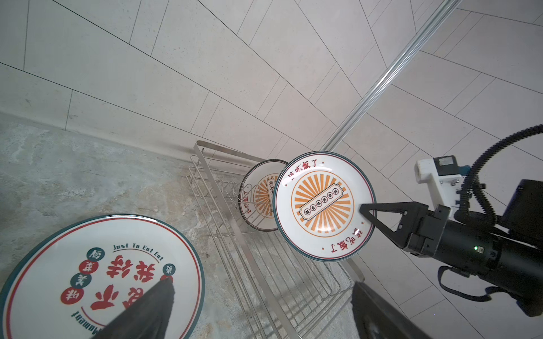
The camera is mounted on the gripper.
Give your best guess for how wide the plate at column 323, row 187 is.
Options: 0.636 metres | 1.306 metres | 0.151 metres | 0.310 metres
0.151 metres
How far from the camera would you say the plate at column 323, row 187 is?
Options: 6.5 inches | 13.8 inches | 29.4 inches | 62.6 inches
13.8 inches
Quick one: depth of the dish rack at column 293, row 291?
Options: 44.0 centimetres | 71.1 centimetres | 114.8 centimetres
44.0 centimetres
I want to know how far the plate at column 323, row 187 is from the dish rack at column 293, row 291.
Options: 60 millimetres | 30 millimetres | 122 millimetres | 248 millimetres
248 millimetres
